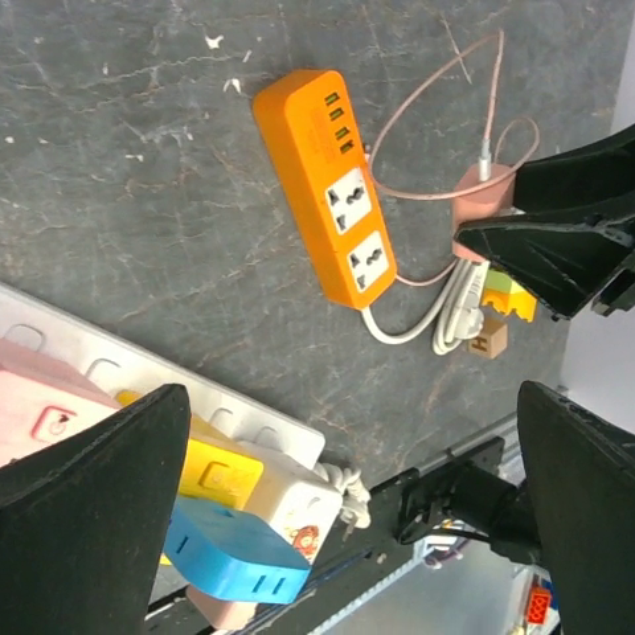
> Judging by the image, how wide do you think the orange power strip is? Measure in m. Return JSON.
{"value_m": 0.055}
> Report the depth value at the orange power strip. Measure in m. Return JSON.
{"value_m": 0.326}
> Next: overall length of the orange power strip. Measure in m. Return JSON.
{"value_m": 0.161}
